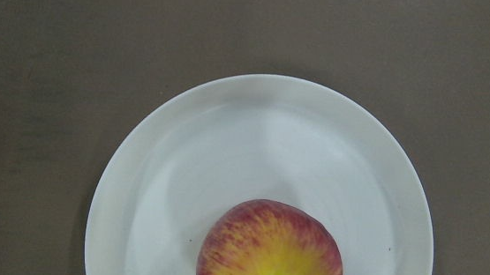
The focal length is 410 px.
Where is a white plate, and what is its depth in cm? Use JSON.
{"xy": [236, 140], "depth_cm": 22.8}
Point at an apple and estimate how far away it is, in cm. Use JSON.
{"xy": [268, 271], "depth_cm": 17.2}
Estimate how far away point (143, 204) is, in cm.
22.4
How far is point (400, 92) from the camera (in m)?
0.240
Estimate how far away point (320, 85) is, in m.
0.221
